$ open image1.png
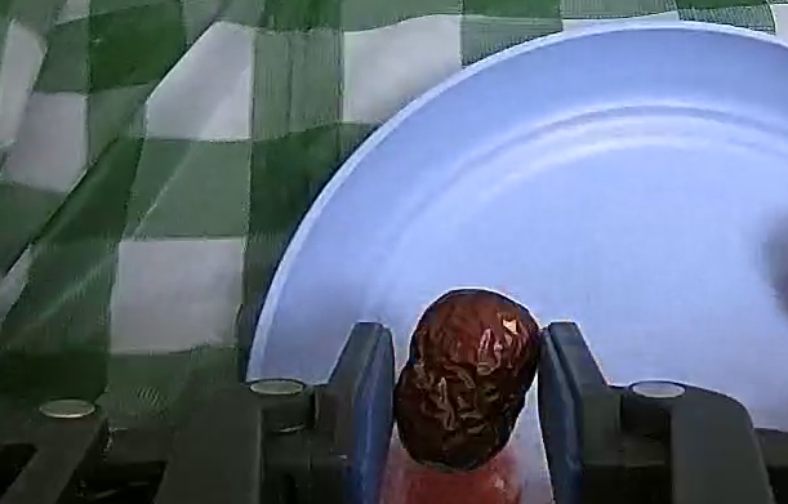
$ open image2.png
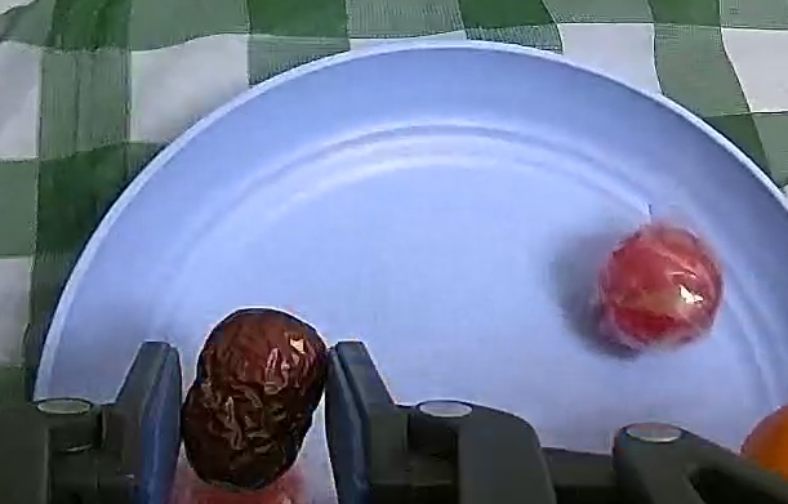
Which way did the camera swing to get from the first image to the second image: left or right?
right
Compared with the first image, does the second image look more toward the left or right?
right
